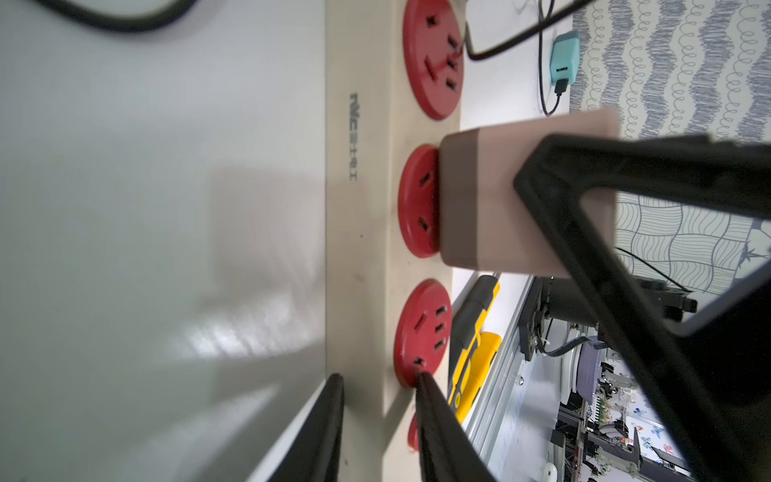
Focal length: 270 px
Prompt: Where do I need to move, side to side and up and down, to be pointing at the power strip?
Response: Correction is 0.001 m to the left and 0.080 m up.

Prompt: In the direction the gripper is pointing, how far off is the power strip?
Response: That'd be 0.018 m.

